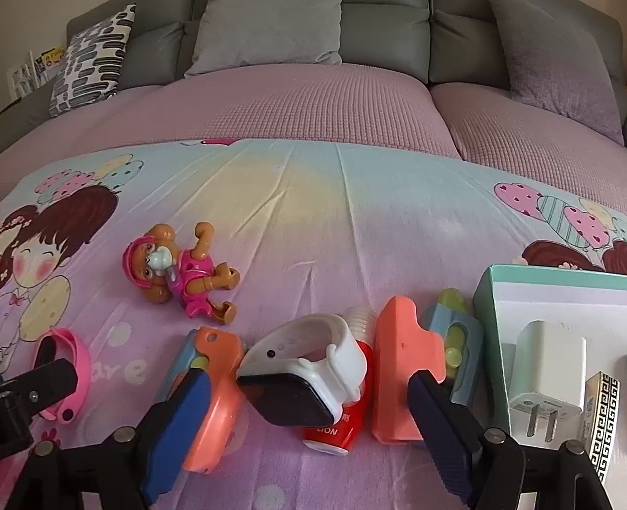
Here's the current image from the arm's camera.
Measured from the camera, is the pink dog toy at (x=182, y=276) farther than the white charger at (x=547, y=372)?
yes
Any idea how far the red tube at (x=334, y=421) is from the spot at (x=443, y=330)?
7.1 cm
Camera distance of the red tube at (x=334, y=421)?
10.2 cm
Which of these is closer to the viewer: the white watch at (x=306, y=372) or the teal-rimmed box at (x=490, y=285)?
the white watch
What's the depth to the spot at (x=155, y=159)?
31.5 cm
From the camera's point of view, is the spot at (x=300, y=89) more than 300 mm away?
yes
